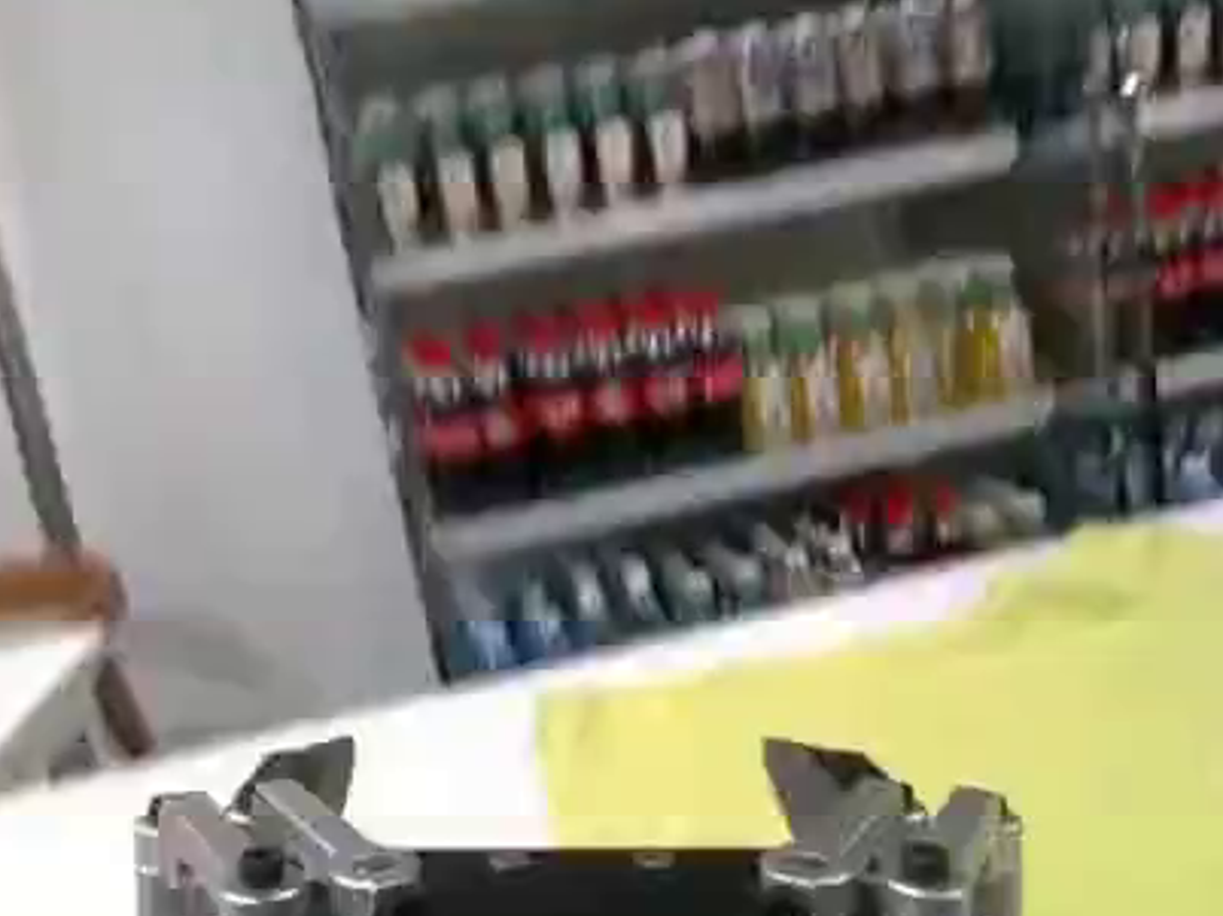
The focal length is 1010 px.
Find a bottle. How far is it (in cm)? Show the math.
Position in the image: (488, 101)
Edges: (488, 77), (514, 227)
Size in pixels = √((514 - 488)² + (227 - 77)²) = 152 px
Actual size ≈ 19.3 cm
Depth = focal length × actual size / size in pixels = 1010 × 19.3 / 152 = 128.2 cm
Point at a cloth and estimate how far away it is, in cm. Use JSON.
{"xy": [1200, 692], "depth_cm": 39.3}
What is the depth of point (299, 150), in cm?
174.7
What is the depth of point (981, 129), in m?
1.43
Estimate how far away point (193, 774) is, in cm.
47.5
